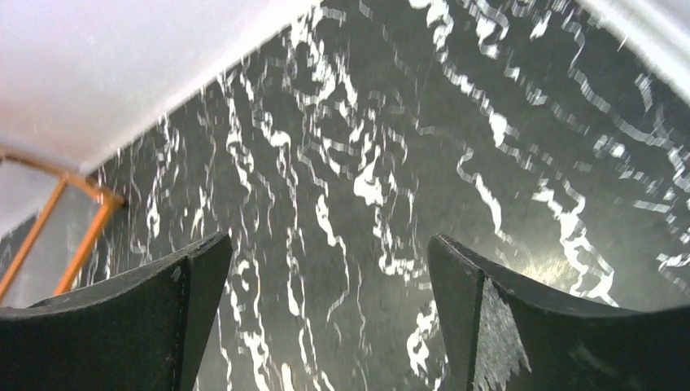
### Checking: how far is the surface at x=583, y=45 from my camera right now in centimetres?
28.7 cm.

### What is the depth value of the surface at x=52, y=124 in centimetres?
53.5 cm.

### From where the camera stands, is the surface at x=215, y=140 or the surface at x=442, y=15 closer?
The surface at x=442, y=15.

### How far into the scene is the surface at x=258, y=68, counting from the camera in centimetres?
48.0 cm.

### At what distance from the camera does the surface at x=182, y=15 appear in centimetres?
45.4 cm.

### How far is the surface at x=182, y=15 from the surface at x=583, y=45 in centimetres?
45.4 cm.

